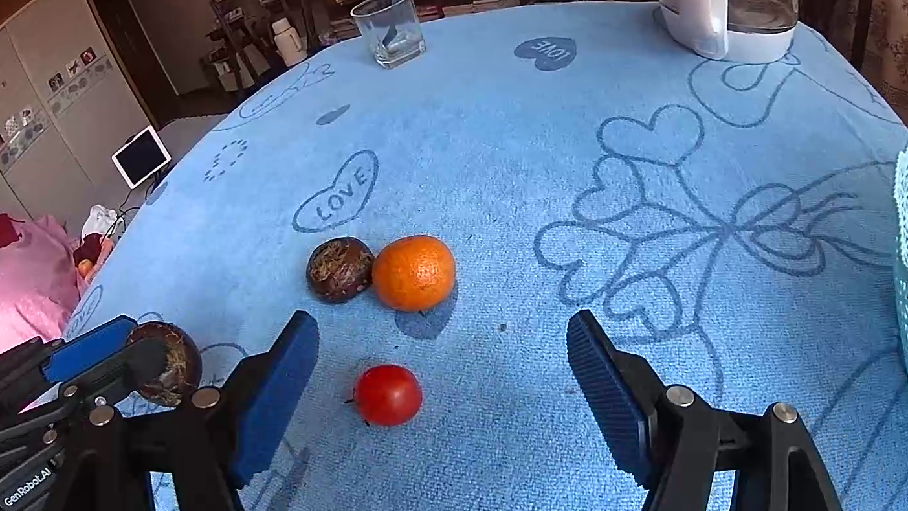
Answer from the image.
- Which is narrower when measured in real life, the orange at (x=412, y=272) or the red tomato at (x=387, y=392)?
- the red tomato
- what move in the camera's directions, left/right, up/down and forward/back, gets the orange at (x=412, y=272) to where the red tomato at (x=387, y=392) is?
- left by 9 millimeters, down by 44 millimeters, back by 31 millimeters
